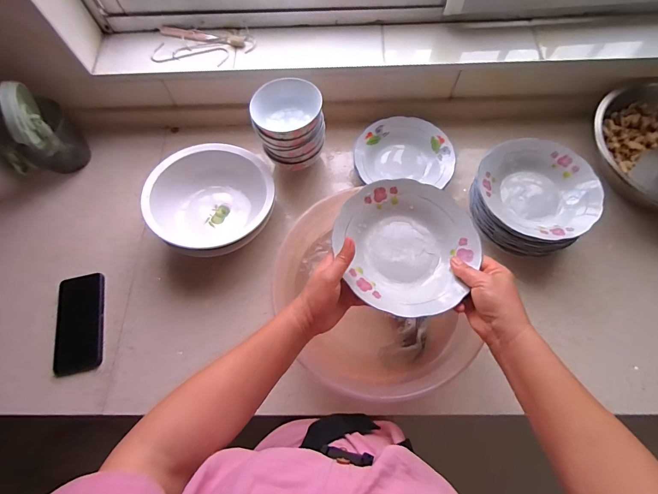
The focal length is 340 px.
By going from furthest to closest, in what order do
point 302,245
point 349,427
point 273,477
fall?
point 302,245, point 349,427, point 273,477

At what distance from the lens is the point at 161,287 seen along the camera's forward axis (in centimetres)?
63.8

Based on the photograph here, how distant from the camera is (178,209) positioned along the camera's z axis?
2.056ft

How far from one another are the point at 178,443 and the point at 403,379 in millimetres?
308

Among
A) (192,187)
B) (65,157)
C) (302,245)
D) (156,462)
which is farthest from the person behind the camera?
(65,157)

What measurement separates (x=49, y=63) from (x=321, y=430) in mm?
808

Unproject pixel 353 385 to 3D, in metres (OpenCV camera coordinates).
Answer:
(0.035, 0.198, 0.481)

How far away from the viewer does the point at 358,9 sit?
0.68 m

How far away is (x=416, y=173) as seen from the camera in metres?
0.69

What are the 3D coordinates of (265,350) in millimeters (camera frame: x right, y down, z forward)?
(-72, 117, 380)

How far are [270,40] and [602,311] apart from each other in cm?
81.1

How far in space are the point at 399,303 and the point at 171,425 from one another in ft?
0.93

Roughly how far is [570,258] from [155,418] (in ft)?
2.27

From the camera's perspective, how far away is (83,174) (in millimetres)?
747

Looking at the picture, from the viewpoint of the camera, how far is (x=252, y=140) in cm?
82.1

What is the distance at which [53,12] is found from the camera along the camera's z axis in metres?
0.60

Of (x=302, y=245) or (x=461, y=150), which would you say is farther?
(x=461, y=150)

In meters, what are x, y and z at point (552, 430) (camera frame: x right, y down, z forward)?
(0.219, 0.180, 0.329)

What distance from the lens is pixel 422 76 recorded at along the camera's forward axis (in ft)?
2.32

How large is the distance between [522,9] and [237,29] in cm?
57.4

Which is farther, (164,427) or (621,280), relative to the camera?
(621,280)

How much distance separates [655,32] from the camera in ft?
2.25
